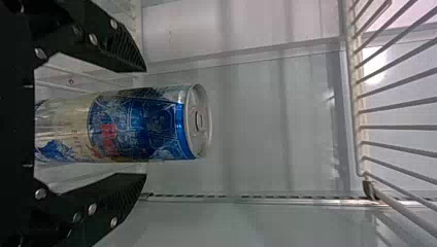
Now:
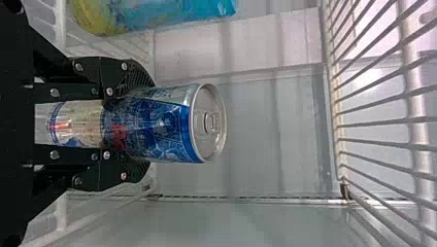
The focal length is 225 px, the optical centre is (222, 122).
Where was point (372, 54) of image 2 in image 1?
[401, 23]
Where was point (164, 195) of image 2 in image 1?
[154, 194]
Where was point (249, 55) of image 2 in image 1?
[252, 29]
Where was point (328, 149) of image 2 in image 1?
[346, 140]
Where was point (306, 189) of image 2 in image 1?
[321, 188]
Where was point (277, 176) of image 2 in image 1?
[285, 172]
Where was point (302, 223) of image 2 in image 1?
[320, 232]
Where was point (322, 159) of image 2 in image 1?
[338, 151]
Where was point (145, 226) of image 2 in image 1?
[123, 236]
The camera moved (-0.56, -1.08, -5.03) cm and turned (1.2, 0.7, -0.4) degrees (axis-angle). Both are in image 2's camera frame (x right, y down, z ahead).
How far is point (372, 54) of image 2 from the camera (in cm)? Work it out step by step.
In image 1: (401, 23)
Lens distortion: small
Without the rotation = (401, 23) rotated by (-1.2, -0.7, 0.4) degrees = (396, 31)
Disparity in x = 396 - 372 = 24 px
Pixels from centre = 396 - 222 = 174 px
Depth = (focal length · move right - pixels from centre · move ahead) / disparity = (225 · (-0.56) - 174 · (-5.03)) / 24 = (-126 - (-875.22)) / 24 = 749.22 / 24 = 31.2 cm
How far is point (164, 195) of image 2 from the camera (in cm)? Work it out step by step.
In image 1: (154, 194)
Lens distortion: small
Without the rotation = (154, 194) rotated by (-1.2, -0.7, 0.4) degrees = (150, 199)
Disparity in x = 150 - 164 = -14 px
Pixels from centre = 150 - 222 = -72 px
Depth = (focal length · move right - pixels from centre · move ahead) / disparity = (225 · (-0.56) - (-72) · (-5.03)) / (-14) = (-126 - 362.16) / (-14) = -488.16 / (-14) = 34.9 cm
